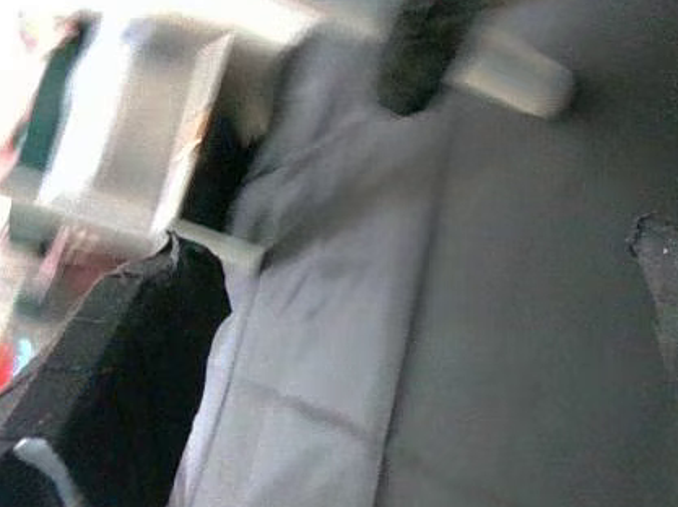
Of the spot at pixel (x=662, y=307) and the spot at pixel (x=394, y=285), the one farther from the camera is the spot at pixel (x=394, y=285).
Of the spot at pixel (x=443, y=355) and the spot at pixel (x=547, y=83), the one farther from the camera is the spot at pixel (x=443, y=355).
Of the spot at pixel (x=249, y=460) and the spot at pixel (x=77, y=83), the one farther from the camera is the spot at pixel (x=77, y=83).
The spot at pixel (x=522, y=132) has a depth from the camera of 30.7 cm.
